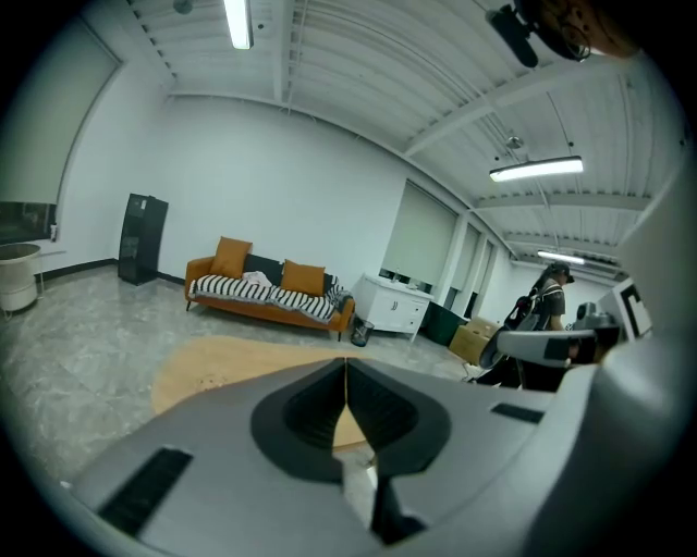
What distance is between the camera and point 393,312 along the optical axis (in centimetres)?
213.9

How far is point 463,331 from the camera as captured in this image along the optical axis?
231.9 cm

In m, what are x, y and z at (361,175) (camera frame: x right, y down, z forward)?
(0.206, -1.467, 2.107)

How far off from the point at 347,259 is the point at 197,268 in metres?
1.78

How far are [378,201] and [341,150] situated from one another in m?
0.90

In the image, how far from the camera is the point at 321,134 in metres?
1.81

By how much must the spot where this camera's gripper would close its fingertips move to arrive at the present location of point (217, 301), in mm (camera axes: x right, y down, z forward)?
(-1197, 161, 1172)

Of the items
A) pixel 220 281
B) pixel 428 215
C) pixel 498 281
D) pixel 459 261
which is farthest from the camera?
pixel 498 281

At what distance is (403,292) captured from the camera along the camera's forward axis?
83.01 inches

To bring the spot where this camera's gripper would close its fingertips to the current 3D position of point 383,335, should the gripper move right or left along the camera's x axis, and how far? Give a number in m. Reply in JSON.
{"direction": "right", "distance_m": 0.549}

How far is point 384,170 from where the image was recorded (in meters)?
2.19

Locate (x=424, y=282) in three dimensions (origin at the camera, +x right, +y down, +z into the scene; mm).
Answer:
(1539, 72, 3079)

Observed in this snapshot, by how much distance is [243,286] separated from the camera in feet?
4.80

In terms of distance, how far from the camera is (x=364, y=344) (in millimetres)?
1865

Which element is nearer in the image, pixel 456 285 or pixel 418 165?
pixel 418 165

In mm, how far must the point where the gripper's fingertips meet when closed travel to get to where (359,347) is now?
1886

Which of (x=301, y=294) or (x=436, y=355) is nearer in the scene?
(x=301, y=294)

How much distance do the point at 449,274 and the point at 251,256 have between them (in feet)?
11.56

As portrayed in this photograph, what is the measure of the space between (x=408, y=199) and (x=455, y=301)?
278.5cm

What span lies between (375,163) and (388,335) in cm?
260.3

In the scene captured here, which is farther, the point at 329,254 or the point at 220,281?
the point at 329,254

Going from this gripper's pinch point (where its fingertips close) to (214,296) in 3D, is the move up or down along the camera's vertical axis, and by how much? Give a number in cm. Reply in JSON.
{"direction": "down", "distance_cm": 10.9}

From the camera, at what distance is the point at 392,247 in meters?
2.65

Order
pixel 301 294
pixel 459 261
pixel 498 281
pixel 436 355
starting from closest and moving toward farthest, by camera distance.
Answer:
pixel 301 294 → pixel 436 355 → pixel 459 261 → pixel 498 281

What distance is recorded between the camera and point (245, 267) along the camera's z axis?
1.78 m

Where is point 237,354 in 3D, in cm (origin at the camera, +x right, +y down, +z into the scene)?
(-43.7, 30.5, 55.9)

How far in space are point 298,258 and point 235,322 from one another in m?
1.07
